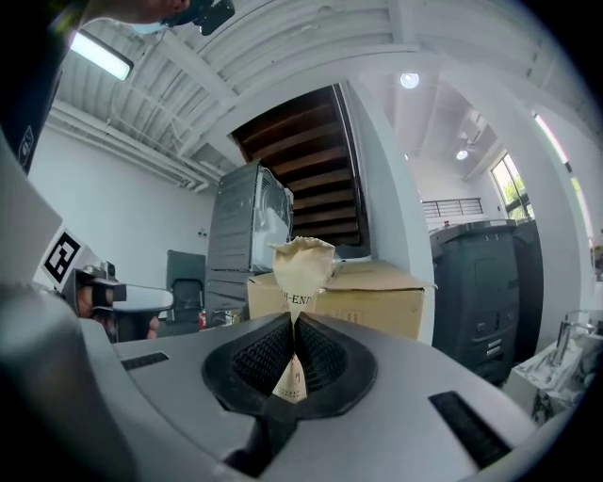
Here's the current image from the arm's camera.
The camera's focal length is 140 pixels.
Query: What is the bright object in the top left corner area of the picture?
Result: A ceiling light
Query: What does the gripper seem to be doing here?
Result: Holding a small beige packet
Query: Give me the range from the camera to the spot at (369, 245). Report lengths in cm. Reply in plain English.
Result: The z-distance from the camera to the spot at (369, 245) is 202 centimetres.
Query: Could you work out the distance between the spot at pixel (302, 267) and the spot at (384, 185) (cm)? Reply in plain English.
Result: Measured point to point, the spot at pixel (302, 267) and the spot at (384, 185) are 85 centimetres apart.
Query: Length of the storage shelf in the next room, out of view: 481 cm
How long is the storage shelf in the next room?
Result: The storage shelf in the next room is 481 cm long.
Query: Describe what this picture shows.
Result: A gripper with black textured fingers holds a beige, paper-like item with printed lettering in a white-walled room with a cardboard box, large dark grey containers and a slatted brown panel.
